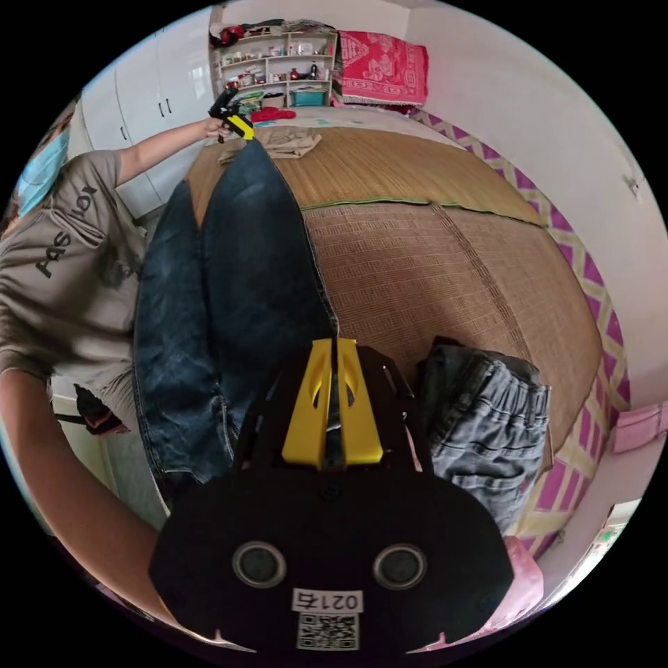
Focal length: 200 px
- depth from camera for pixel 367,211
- 22.1 in.
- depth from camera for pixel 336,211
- 21.6 in.
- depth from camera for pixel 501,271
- 21.7 in.
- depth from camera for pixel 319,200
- 22.0 in.
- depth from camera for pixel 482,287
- 20.0 in.
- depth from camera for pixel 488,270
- 20.8 in.
